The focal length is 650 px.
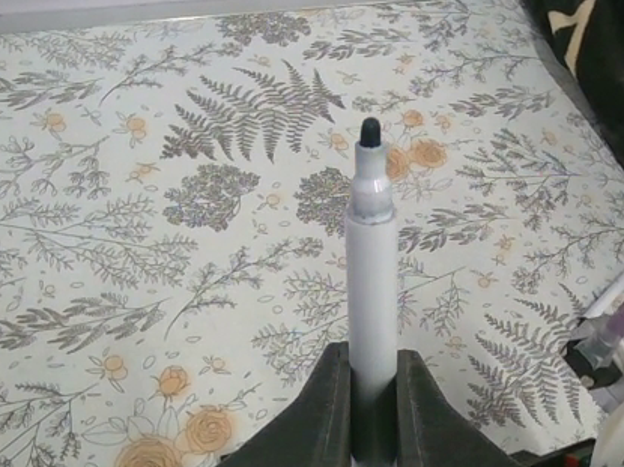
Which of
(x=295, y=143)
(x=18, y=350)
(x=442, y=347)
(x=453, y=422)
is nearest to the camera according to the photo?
(x=453, y=422)

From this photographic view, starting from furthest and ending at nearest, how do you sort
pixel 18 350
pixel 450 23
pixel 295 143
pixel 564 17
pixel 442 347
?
pixel 450 23
pixel 564 17
pixel 295 143
pixel 442 347
pixel 18 350

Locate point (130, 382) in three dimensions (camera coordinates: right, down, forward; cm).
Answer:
(-11.2, 9.3, 41.2)

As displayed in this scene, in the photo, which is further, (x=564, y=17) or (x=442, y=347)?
(x=564, y=17)

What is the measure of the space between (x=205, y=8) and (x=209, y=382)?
0.344m

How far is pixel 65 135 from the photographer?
0.505 metres

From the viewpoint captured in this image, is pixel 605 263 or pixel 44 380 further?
pixel 605 263

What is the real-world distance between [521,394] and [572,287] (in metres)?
0.104

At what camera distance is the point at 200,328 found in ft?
1.431

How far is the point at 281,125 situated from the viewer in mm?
536

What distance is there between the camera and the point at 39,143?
50.0cm

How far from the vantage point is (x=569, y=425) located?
1.390 feet

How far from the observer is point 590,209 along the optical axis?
527mm

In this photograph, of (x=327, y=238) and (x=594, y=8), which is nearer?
(x=327, y=238)

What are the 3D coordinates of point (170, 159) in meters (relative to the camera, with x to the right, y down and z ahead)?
(-0.104, -0.054, 0.505)

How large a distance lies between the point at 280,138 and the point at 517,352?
9.77 inches

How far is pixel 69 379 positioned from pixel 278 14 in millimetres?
366

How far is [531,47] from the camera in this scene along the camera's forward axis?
2.055ft

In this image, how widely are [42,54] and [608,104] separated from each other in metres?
0.478

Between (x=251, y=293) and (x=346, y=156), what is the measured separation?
0.144 m

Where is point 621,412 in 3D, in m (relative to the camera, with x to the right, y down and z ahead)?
(0.134, 0.077, 0.261)

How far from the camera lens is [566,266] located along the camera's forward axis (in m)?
0.493

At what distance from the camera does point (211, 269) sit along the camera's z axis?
46.0 centimetres
